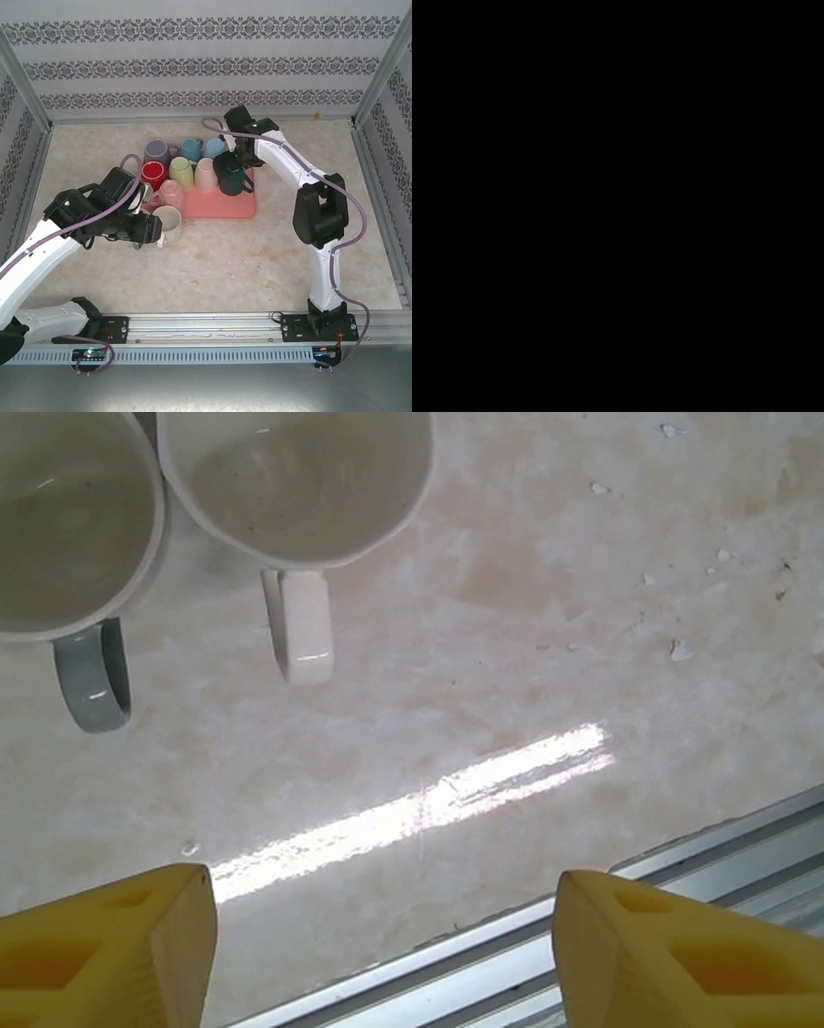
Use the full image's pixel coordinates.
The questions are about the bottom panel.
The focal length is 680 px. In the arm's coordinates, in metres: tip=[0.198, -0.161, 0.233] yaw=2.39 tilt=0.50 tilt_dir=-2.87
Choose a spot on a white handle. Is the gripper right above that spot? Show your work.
White handle: at (306, 629)
Where the gripper would land: (251, 712)
Gap right in the picture ≈ 0.008 m
Gap up in the picture ≈ 0.037 m
Picture right, in the arm's axes = (cos(yaw), sin(yaw)) = (cos(2.39), sin(2.39)) = (-0.731, 0.683)
Picture up, in the arm's axes = (-sin(yaw), cos(yaw)) = (-0.683, -0.731)
Move = gap right · picture right + gap up · picture up = 0.008 · (-0.731, 0.683) + 0.037 · (-0.683, -0.731) = (-0.031, -0.022) m
New position = tip + move = (0.198, -0.161) + (-0.031, -0.022) = (0.167, -0.183) m
Distance to move = √((-0.031)² + (-0.022)²) = 0.038 m
Lined up (within 0.02 m)? 0.038 ≥ 0.02, so no
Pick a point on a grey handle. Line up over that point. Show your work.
Grey handle: at (92, 682)
Where the gripper would land: (251, 712)
Gap right in the picture ≈ -0.056 m
Gap up in the picture ≈ 0.020 m
Picture right, in the arm's axes = (cos(yaw), sin(yaw)) = (cos(2.39), sin(2.39)) = (-0.731, 0.683)
Picture up, in the arm's axes = (-sin(yaw), cos(yaw)) = (-0.683, -0.731)
Move = gap right · picture right + gap up · picture up = -0.056 · (-0.731, 0.683) + 0.020 · (-0.683, -0.731) = (0.027, -0.053) m
New position = tip + move = (0.198, -0.161) + (0.027, -0.053) = (0.225, -0.214) m
Distance to move = √(0.027² + (-0.053)²) = 0.059 m
Already lined up (within 0.02 m)? 0.059 ≥ 0.02, so no
